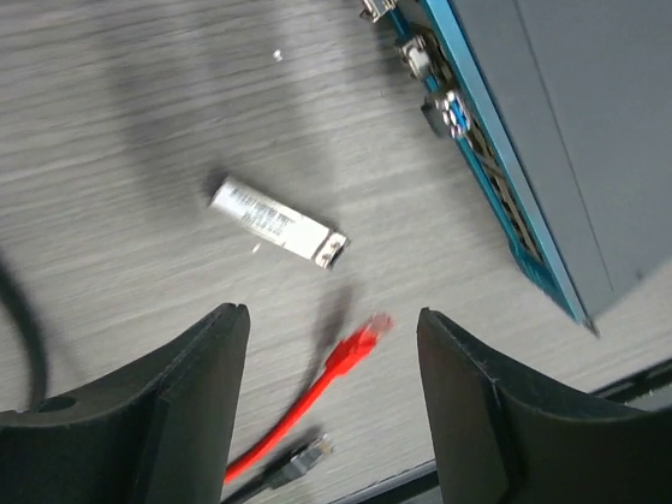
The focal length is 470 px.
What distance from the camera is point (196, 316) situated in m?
0.199

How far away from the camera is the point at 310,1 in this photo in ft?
0.487

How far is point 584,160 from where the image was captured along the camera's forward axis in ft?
0.544

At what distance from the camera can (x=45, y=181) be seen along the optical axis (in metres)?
0.151

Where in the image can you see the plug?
(278, 221)

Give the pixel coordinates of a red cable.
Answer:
(310, 398)

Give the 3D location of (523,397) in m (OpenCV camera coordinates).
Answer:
(0.031, 0.024, 0.077)

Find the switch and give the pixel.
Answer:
(581,98)

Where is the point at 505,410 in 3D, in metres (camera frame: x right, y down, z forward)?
(0.027, 0.025, 0.074)

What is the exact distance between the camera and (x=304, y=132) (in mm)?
172

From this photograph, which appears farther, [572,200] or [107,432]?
[572,200]

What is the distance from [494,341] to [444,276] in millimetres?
74

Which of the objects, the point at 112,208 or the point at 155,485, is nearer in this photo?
the point at 155,485

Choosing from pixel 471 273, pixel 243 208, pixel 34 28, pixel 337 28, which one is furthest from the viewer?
pixel 471 273

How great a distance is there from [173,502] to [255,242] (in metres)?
0.115

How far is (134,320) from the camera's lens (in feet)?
0.624

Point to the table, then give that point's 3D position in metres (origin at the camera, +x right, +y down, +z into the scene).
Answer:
(136, 110), at (-0.063, -0.045, 0.149)

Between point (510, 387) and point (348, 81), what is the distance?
0.400 feet

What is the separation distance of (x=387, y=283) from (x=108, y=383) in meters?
0.157

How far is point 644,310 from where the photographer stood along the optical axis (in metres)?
0.326

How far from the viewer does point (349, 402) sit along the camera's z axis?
10.49 inches
